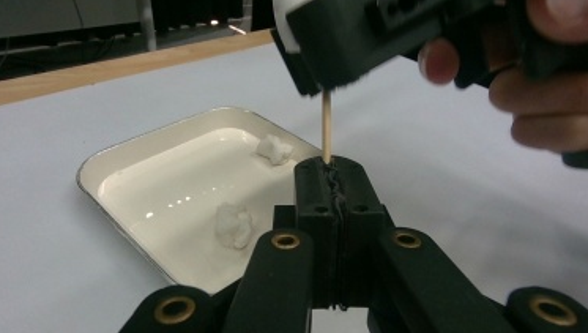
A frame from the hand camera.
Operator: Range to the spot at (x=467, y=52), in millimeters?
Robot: approximately 137mm
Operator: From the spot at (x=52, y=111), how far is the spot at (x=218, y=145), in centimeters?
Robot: approximately 15.6cm
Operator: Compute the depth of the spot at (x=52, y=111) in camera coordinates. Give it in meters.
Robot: approximately 0.305m
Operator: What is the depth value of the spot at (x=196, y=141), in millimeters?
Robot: approximately 291mm
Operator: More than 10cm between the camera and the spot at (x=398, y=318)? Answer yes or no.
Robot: no
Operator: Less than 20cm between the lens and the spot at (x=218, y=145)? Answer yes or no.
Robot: no
